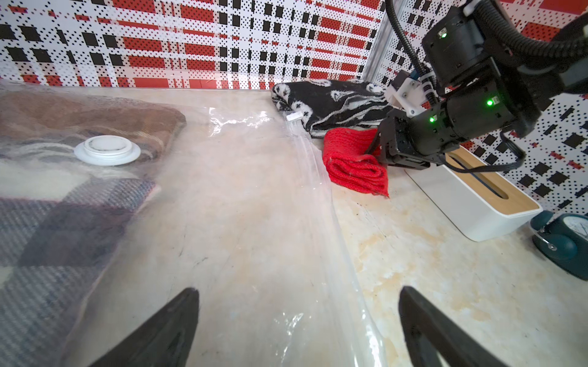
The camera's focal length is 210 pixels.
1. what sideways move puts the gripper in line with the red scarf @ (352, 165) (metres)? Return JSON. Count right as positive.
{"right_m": 0.094}
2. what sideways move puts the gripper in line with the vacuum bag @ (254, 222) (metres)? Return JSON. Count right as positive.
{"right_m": -0.054}
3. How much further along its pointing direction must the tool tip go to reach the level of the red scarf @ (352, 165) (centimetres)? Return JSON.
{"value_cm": 25.1}
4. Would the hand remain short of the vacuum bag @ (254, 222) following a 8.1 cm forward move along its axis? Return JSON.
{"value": true}
